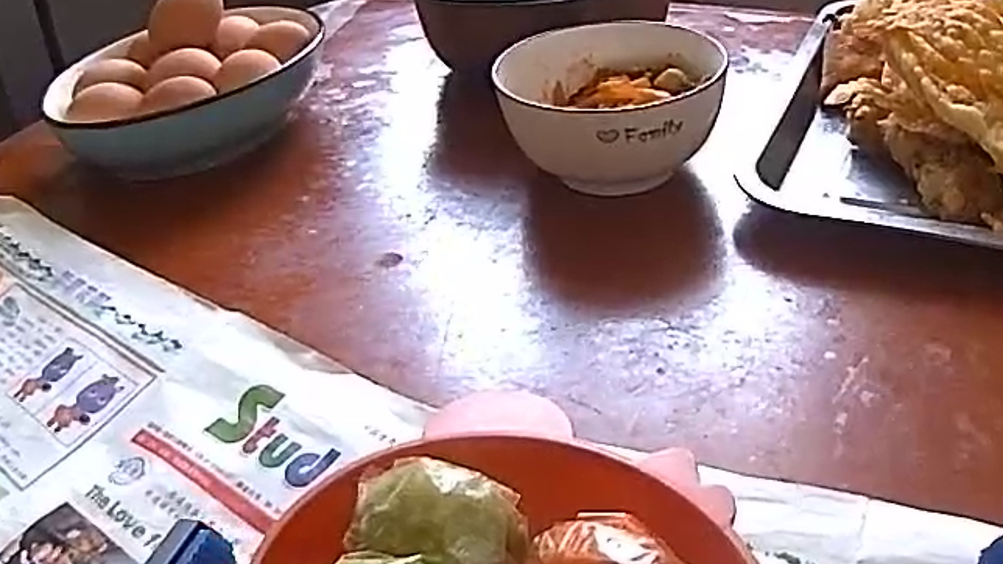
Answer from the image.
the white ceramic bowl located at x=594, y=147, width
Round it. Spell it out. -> ten centimetres
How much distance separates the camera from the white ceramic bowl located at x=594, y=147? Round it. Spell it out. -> forty-three centimetres
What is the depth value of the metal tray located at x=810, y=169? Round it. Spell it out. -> forty-eight centimetres
